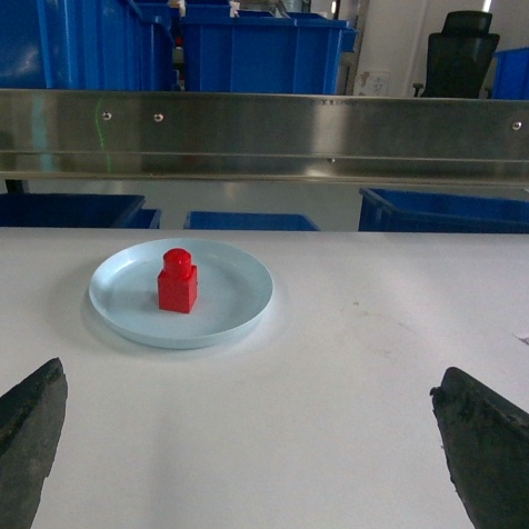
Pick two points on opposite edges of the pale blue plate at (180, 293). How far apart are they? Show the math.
Physical span ≈ 17.8 cm
Edge pixels: (89, 293), (271, 293)
Span in the image = 271 − 89 = 182 px
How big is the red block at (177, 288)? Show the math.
Physical span ≈ 6.1 cm
Edge pixels: (177, 249), (177, 311)
Span in the image = 311 − 249 = 62 px
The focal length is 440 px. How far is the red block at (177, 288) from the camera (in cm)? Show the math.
Distance from the camera = focal length × physical span ÷ span in the image = 440 × 6.1 ÷ 62 = 43.3 cm
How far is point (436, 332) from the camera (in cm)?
42.2
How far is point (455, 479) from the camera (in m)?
0.091
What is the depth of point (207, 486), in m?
0.282
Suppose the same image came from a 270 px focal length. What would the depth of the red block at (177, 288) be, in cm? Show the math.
Distance from the camera = focal length × physical span ÷ span in the image = 270 × 6.1 ÷ 62 = 26.6 cm
